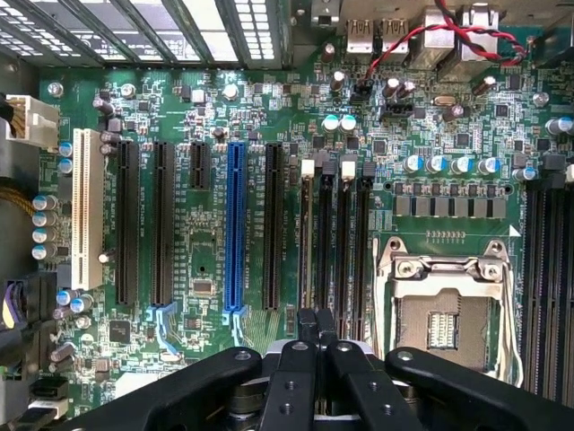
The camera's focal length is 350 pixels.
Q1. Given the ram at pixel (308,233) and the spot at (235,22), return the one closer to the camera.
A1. the spot at (235,22)

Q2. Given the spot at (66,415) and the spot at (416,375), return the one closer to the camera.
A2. the spot at (416,375)

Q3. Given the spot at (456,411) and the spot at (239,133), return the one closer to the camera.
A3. the spot at (456,411)

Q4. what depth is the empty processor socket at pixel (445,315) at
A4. 7.6 in

